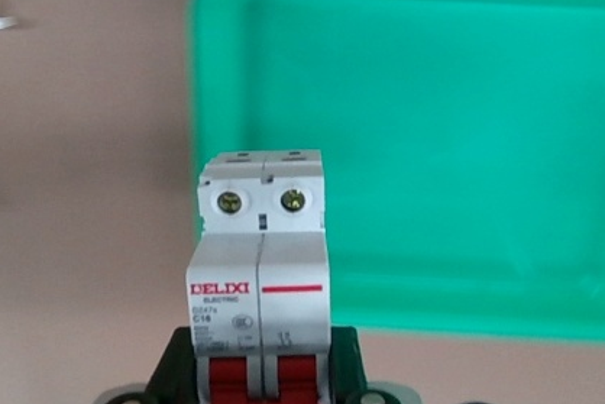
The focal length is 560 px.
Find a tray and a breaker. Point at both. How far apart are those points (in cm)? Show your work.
Tray: pixel (511, 123), depth ≈ 37.7 cm
Breaker: pixel (258, 278), depth ≈ 14.0 cm
Gap across the image ≈ 16.0 cm
Depth gap = 37.7 - 14.0 = 23.7 cm
Distance = √(gap across the image² + depth gap²) = √(16.0² + 23.7²) = 28.6 cm
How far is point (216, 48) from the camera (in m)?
0.35
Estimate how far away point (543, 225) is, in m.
0.40
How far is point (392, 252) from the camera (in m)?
0.42
